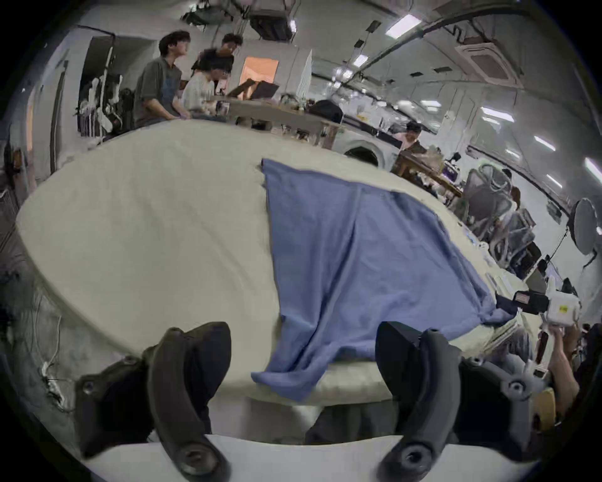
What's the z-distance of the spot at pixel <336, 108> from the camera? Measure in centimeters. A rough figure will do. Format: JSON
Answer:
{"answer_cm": 109}
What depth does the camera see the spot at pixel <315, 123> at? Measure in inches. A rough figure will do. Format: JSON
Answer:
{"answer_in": 42}
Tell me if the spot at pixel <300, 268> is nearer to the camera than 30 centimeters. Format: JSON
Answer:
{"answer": true}
